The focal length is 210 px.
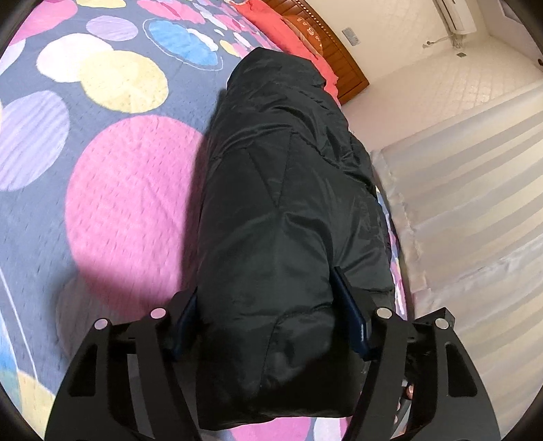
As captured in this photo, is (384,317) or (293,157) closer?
(384,317)

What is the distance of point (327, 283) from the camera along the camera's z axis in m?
0.102

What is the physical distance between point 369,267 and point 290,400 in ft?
0.323

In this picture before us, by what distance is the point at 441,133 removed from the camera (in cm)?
79.4

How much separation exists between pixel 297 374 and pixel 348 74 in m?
2.020

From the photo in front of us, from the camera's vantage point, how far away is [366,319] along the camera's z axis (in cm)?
7.1

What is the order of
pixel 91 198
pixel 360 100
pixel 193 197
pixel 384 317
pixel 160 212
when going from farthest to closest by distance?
pixel 360 100, pixel 193 197, pixel 160 212, pixel 91 198, pixel 384 317

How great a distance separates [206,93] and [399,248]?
0.963 m

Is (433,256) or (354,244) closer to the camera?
(354,244)

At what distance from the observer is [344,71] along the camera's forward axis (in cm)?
141.9

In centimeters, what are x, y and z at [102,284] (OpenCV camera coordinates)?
(-9.7, 3.7, 8.9)

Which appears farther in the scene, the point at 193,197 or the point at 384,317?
the point at 193,197

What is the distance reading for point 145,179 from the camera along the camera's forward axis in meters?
0.136

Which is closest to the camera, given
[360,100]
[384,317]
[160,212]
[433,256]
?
[384,317]

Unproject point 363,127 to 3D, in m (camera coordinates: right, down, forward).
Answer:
(0.684, -0.687, 1.363)

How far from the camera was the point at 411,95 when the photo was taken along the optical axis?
1.121 meters

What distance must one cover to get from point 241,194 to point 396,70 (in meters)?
2.195

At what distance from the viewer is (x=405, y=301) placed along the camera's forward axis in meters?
0.680

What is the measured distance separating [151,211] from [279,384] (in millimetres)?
132

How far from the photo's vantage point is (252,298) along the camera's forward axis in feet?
0.274

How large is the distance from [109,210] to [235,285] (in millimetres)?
97

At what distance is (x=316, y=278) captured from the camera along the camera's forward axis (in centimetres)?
9.9

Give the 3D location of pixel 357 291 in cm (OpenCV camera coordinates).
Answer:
(4.1, 3.4, 9.1)
